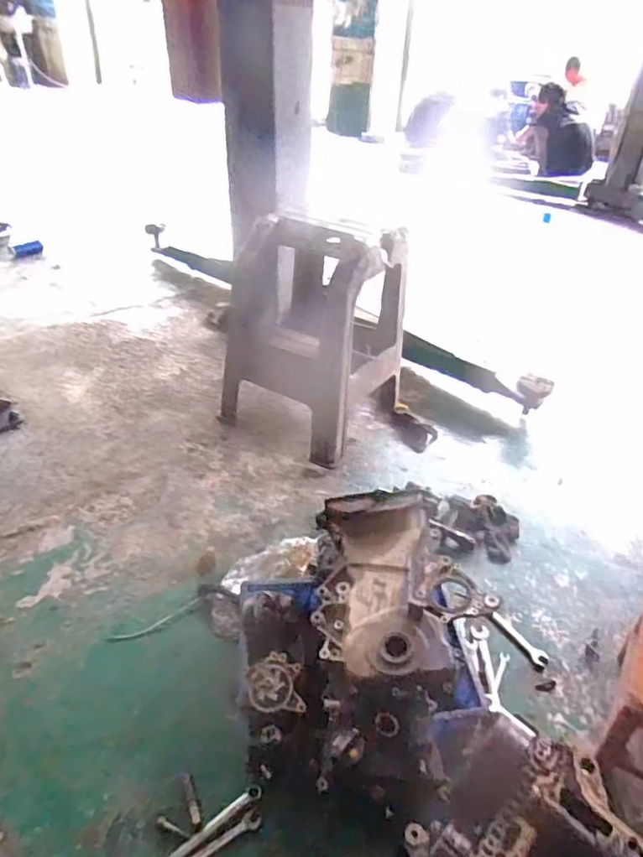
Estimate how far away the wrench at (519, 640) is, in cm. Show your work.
Opposite edges: (491, 613), (546, 666)
True size parallel to the image plane ≈ 17.1 cm
Apparent size = √((546 − 491)² + (666 − 613)²) = 76 px
Focal length ≈ 580 px
Distance = focal length × true size ÷ apparent size = 580 × 17.1 ÷ 76 = 130.5 cm
